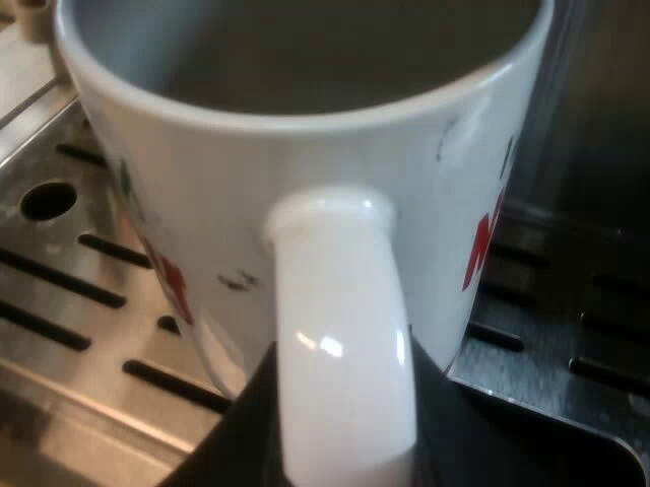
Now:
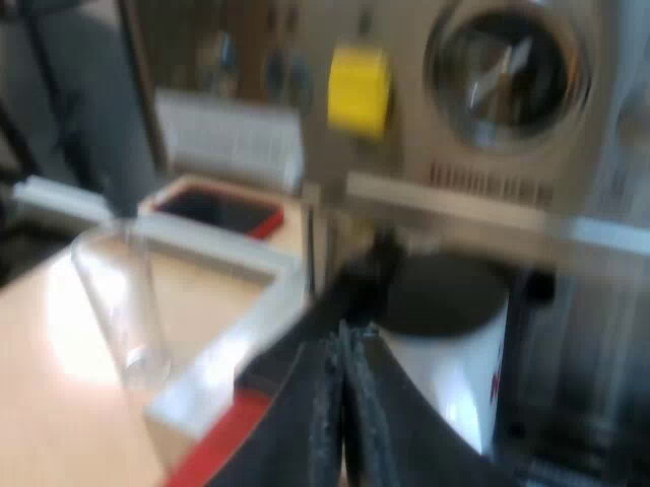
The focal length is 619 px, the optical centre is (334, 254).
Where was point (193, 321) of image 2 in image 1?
out of view
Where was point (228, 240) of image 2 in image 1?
out of view
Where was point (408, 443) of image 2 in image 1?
on the gripper
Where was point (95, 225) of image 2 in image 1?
out of view
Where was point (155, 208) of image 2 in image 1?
out of view
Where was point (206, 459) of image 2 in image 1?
out of view
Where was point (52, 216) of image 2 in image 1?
out of view
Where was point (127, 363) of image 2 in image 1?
out of view
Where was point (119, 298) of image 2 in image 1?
out of view
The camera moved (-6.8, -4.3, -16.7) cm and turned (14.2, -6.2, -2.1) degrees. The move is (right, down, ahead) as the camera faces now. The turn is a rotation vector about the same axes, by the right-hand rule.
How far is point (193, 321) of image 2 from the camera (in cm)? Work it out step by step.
In image 1: out of view, so can't triangulate
Estimated depth ≈ 54.2 cm
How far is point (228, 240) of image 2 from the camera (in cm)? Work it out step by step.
In image 1: out of view, so can't triangulate
Estimated depth ≈ 59.5 cm
